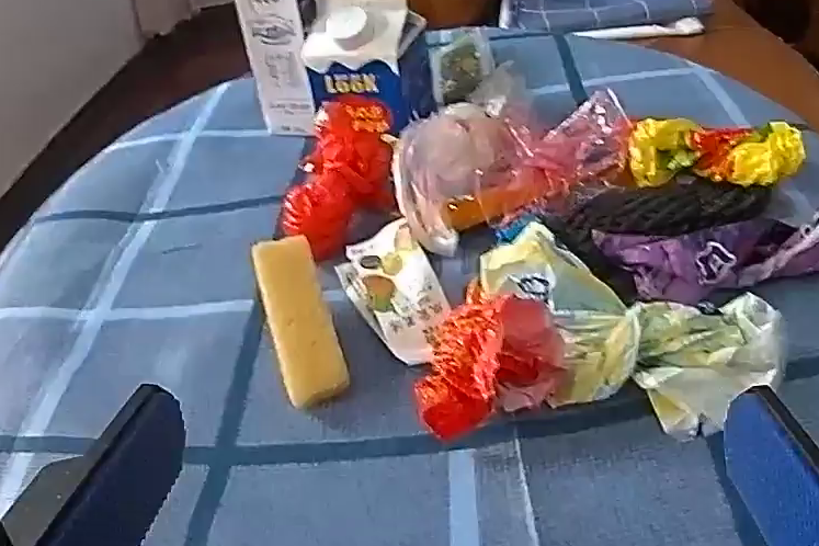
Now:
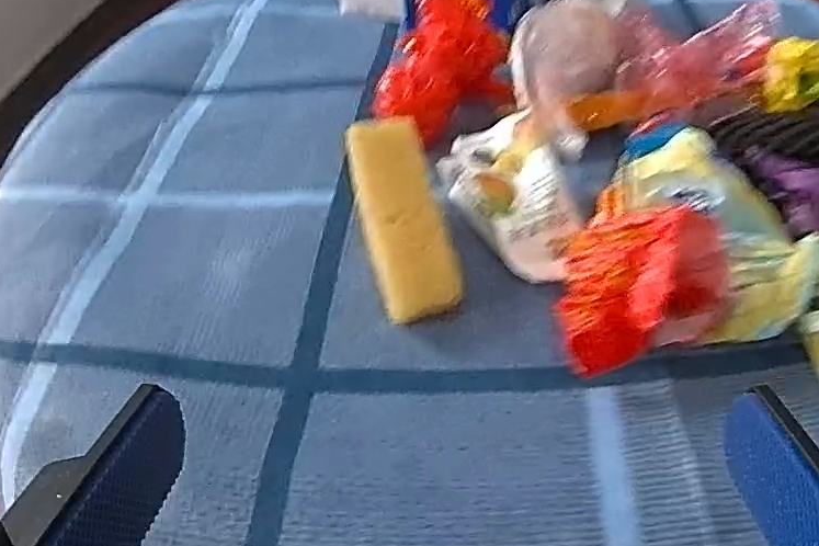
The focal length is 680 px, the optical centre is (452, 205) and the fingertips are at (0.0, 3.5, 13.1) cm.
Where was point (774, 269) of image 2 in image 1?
[602, 339]
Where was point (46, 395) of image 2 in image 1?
[26, 476]
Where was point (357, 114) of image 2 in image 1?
[272, 230]
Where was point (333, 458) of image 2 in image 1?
[244, 517]
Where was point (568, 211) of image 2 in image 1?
[441, 301]
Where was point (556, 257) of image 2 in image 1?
[428, 342]
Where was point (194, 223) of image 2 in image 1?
[141, 332]
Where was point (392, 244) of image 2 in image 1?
[289, 342]
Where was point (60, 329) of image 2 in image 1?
[35, 424]
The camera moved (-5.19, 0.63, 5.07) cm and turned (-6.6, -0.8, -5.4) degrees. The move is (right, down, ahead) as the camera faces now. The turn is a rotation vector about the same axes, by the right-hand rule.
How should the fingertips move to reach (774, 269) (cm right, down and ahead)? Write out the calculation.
Same point in image 1: (602, 339)
Lens distortion: too large to triangulate
Depth by eye ≈ 21.5 cm
Right of the camera ≈ 11.1 cm
Down from the camera ≈ 2.2 cm
From the fingertips = (right, down, depth) - fingertips = (11.1, 2.2, 21.5) - (0.0, 3.5, 13.1) = (11.1, -1.3, 8.4) cm
Would the fingertips close on that exact spot? no
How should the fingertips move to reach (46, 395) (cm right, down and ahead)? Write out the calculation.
Same point in image 1: (26, 476)
Lens distortion: too large to triangulate
Depth by eye ≈ 21.6 cm
Right of the camera ≈ -15.4 cm
Down from the camera ≈ 7.2 cm
From the fingertips = (right, down, depth) - fingertips = (-15.4, 7.2, 21.6) - (0.0, 3.5, 13.1) = (-15.4, 3.7, 8.5) cm
Would the fingertips close on that exact spot? no
